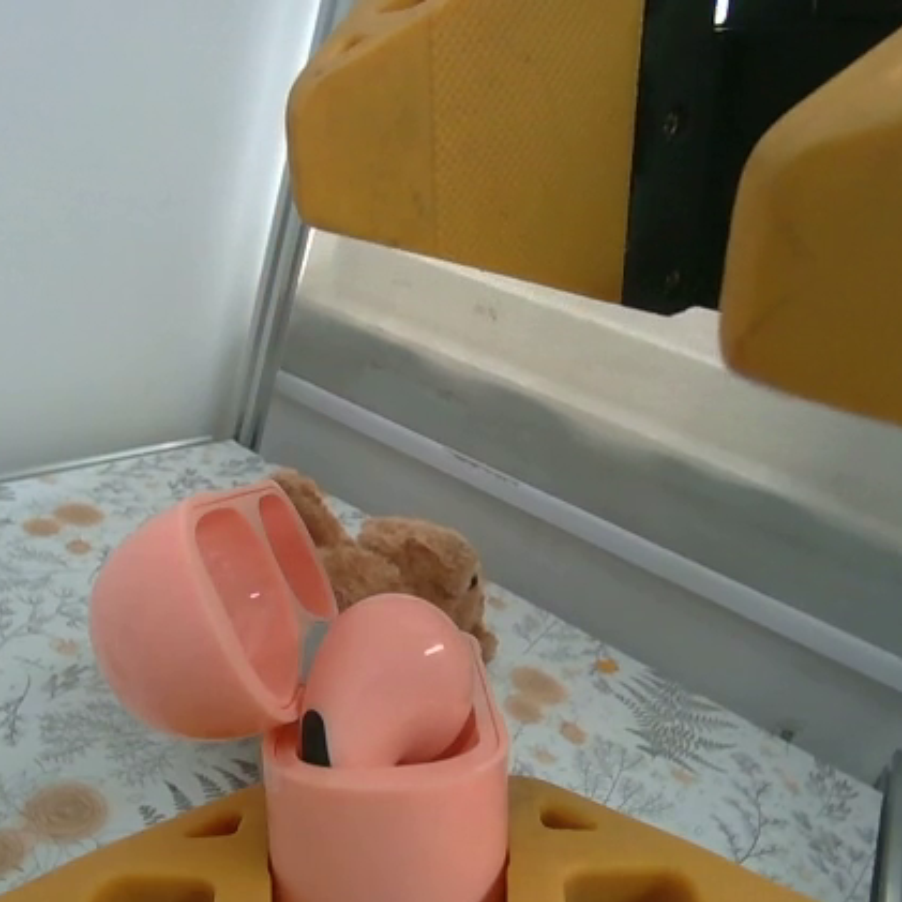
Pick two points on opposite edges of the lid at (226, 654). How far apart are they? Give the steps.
Physical size ~ 2.0 cm
Opposite edges: (169, 511), (258, 734)
Size in the image = sqrt((258 - 169)**2 + (734 - 511)**2) = 240 px
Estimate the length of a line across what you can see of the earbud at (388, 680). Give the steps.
Physical size ~ 1.5 cm
Opposite edges: (307, 680), (474, 680)
Size in the image = 474 - 307 = 167 px
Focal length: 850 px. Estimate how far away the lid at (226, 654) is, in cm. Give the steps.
Distance = focal length * physical size / size in the image = 850 * 2.0 / 240 = 7.1 cm
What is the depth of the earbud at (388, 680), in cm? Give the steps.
Distance = focal length * physical size / size in the image = 850 * 1.5 / 167 = 7.6 cm
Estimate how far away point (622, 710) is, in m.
0.66
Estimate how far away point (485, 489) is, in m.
0.91
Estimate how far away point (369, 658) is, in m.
0.07
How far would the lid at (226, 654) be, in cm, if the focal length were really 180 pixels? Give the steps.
Distance = focal length * physical size / size in the image = 180 * 2.0 / 240 = 1.5 cm
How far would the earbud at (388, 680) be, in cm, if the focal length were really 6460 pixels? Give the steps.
Distance = focal length * physical size / size in the image = 6460 * 1.5 / 167 = 58.0 cm
